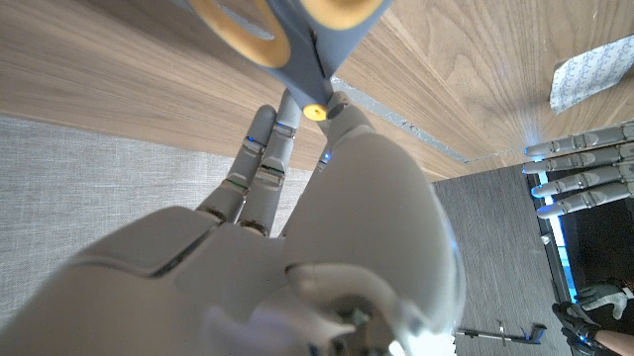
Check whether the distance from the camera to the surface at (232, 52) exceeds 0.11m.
Yes.
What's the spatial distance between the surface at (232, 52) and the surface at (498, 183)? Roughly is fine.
Around 1.99m, point to point.
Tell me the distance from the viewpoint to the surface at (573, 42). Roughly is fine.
That's 0.21m.
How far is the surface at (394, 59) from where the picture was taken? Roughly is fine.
Somewhere near 0.21m.
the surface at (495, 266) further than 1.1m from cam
Yes.
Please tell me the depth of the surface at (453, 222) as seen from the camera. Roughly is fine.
1.78m or so.
